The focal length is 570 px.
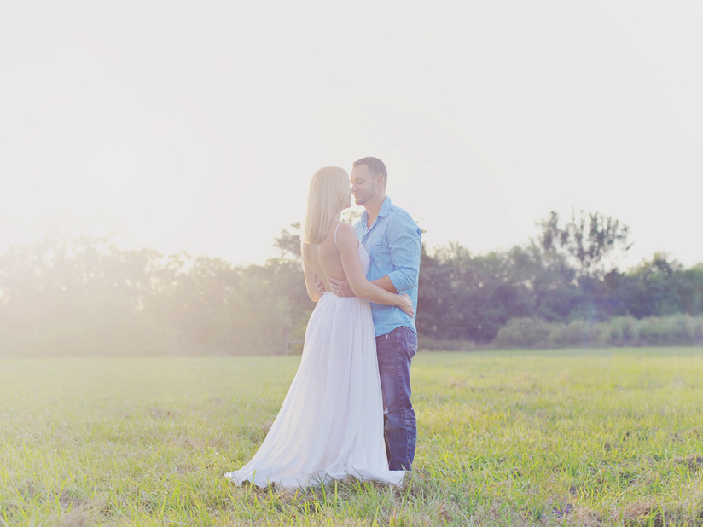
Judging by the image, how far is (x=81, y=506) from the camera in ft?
10.7

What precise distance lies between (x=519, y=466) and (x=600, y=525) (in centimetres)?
141

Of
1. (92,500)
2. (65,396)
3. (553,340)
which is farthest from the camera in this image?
(553,340)

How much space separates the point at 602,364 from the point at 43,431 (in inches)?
605

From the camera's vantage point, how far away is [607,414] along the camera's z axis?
22.9 feet

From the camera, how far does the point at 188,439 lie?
5.41 meters

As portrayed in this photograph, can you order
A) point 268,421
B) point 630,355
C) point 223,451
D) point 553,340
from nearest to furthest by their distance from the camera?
point 223,451
point 268,421
point 630,355
point 553,340

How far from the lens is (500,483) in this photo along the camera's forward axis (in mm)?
3786

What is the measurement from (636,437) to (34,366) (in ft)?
55.9

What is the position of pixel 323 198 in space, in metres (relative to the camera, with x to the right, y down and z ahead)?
(-0.18, -0.44, 3.82)

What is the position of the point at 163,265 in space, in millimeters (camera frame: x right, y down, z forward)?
(-12230, 138, 37270)

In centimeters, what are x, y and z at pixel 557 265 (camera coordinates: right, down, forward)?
(1704, 18, 4707)

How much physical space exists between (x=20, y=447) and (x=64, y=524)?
240 cm

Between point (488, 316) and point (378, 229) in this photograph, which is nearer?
point (378, 229)

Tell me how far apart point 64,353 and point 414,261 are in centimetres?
2805

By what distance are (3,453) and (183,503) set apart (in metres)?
2.16

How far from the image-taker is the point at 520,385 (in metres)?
10.4

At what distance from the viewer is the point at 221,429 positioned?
19.8 ft

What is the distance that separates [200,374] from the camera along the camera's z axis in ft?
46.5

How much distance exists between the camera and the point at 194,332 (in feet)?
111

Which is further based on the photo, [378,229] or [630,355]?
[630,355]

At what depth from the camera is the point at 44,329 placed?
94.7ft

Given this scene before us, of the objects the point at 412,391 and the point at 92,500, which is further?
the point at 412,391
